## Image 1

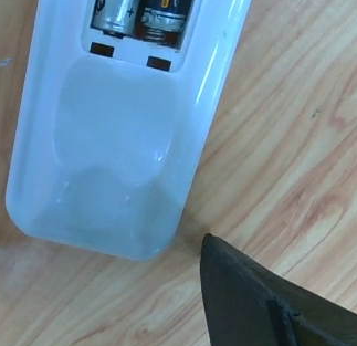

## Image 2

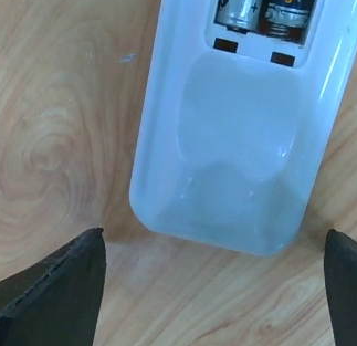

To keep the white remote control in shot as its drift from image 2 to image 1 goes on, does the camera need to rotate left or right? left
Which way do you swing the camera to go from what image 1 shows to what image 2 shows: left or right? left
